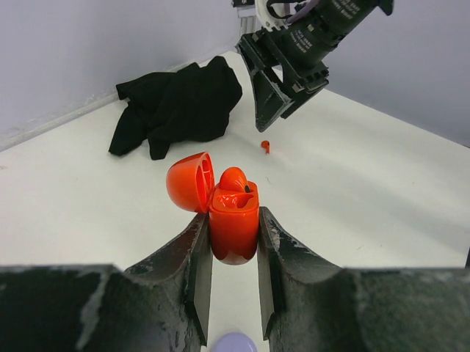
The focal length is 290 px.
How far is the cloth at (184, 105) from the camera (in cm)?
54.1
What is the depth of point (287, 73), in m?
0.341
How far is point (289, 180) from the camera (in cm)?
49.6
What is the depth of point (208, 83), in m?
0.523
